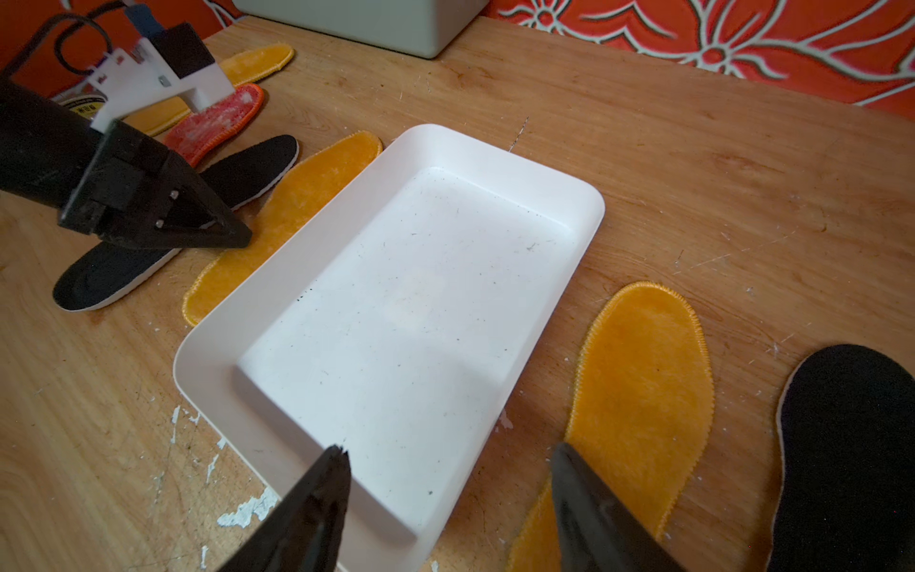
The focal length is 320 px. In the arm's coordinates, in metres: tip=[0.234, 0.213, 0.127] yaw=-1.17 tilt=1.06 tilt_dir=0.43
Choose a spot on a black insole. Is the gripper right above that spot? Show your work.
Black insole: pixel (109, 269)
Where the gripper would land: (457, 484)
Offset right in the image ≈ -0.301 m
Offset up in the image ≈ 0.148 m
Image right, in the arm's axes = (cos(yaw), sin(yaw)) = (cos(-1.17), sin(-1.17)) = (0.390, -0.921)
Image up, in the arm's axes = (-sin(yaw), cos(yaw)) = (0.921, 0.390)
Move = offset right × image right + offset up × image up = -0.301 × (0.390, -0.921) + 0.148 × (0.921, 0.390) = (0.019, 0.335) m
Goal = tip + move = (0.234, 0.213) + (0.019, 0.335) = (0.253, 0.548) m
Length of the move = √(0.019² + 0.335²) = 0.336 m
Lined up (within 0.02 m)? 0.336 ≥ 0.02, so no
